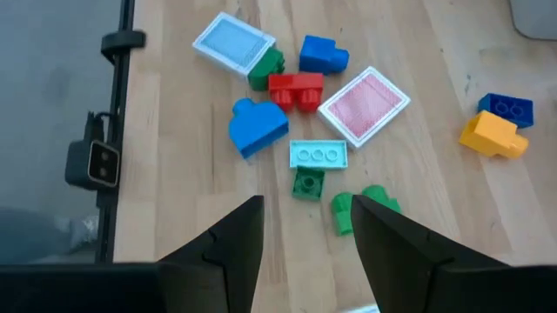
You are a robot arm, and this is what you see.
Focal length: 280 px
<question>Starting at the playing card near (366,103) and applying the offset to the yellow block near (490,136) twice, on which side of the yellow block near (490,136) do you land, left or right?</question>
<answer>right</answer>
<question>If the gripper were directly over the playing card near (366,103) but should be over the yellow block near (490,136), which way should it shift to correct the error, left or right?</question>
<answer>right</answer>
